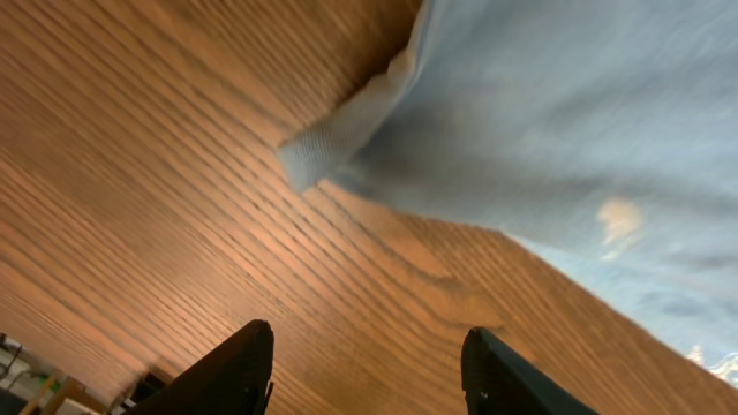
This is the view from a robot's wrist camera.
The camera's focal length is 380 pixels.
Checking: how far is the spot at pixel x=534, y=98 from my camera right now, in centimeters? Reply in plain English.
The distance between the lens and the spot at pixel x=534, y=98 is 13.3 cm.
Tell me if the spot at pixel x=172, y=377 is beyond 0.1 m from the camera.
Yes
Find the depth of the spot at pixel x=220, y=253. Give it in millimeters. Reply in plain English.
From where the picture was taken, the spot at pixel x=220, y=253 is about 187 mm away.
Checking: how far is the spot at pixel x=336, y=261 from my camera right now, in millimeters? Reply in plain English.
In this image, the depth of the spot at pixel x=336, y=261 is roughly 179 mm.
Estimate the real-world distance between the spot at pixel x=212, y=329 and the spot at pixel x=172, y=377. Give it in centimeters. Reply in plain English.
The 3D distance between the spot at pixel x=212, y=329 and the spot at pixel x=172, y=377 comes to 6.3 cm.
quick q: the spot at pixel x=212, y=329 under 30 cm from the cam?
Yes
